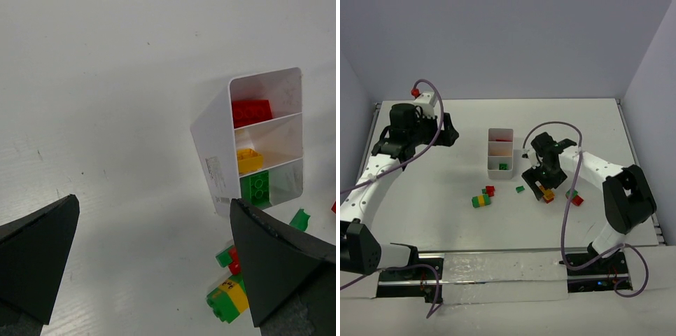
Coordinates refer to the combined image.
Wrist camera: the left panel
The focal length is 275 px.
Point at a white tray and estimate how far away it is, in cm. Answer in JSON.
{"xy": [213, 153], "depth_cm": 34.9}
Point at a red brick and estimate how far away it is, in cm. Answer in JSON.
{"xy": [251, 111], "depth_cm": 35.1}
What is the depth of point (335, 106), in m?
0.472
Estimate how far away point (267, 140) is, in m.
0.386
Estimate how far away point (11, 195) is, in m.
0.334
